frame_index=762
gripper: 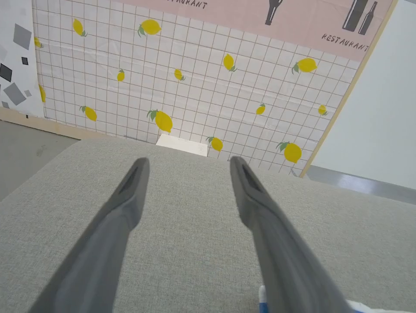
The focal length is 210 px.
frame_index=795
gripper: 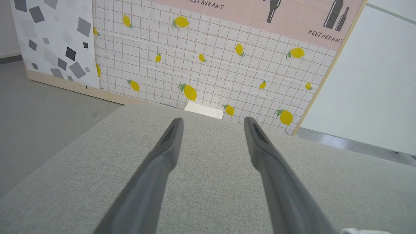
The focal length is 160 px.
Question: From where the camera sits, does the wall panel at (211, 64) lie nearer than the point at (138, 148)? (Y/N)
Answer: N.

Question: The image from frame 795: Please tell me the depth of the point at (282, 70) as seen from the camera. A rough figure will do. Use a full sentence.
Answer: The image puts the point at (282, 70) at a depth of 82 centimetres.

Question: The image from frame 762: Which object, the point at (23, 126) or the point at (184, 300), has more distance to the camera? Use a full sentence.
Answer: Comparing the point at (23, 126) with the point at (184, 300), the object at greater depth is the point at (23, 126).

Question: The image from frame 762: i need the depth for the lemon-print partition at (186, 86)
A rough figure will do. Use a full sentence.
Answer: The camera is separated from the lemon-print partition at (186, 86) by 85 centimetres.

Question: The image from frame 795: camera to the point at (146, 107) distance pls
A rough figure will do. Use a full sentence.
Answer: Seen from the camera, the point at (146, 107) lies at a depth of 44 centimetres.

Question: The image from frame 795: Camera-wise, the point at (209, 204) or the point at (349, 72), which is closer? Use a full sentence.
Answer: Between the point at (209, 204) and the point at (349, 72), the one that comes first in depth is the point at (209, 204).

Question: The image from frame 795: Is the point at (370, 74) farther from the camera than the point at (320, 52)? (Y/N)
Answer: Y.

